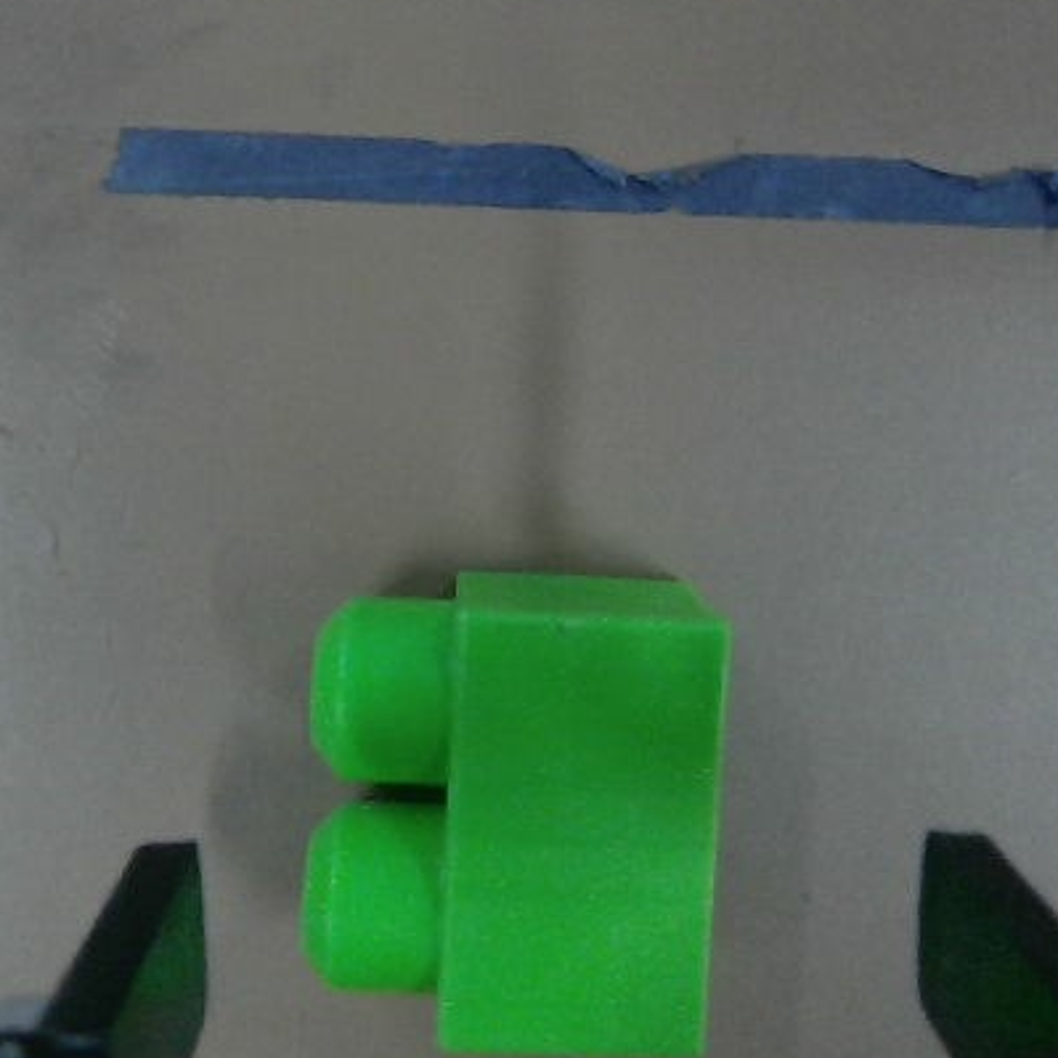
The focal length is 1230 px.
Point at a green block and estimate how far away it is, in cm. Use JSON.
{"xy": [539, 897], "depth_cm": 16.8}
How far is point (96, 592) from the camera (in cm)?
19.7
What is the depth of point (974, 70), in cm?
19.4
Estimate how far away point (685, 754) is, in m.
0.167
